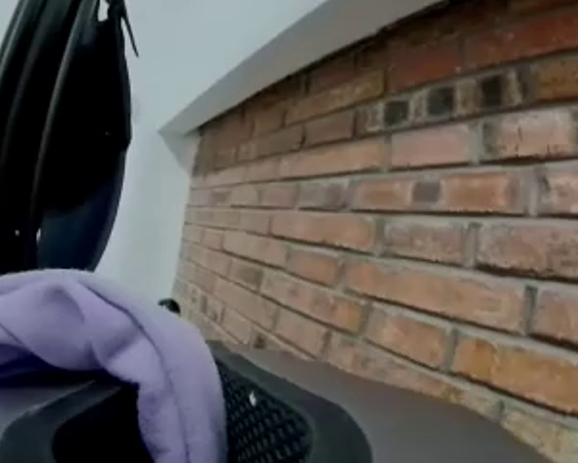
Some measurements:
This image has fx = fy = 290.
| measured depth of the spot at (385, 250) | 40.2 cm |
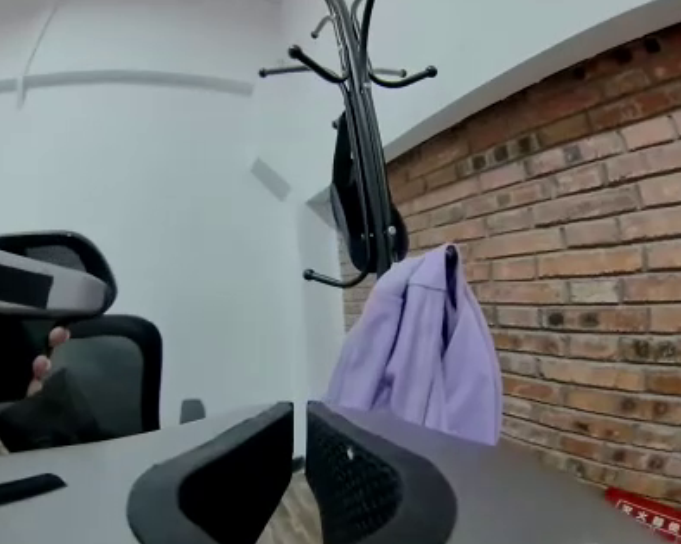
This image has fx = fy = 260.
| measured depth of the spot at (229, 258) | 109.5 cm |
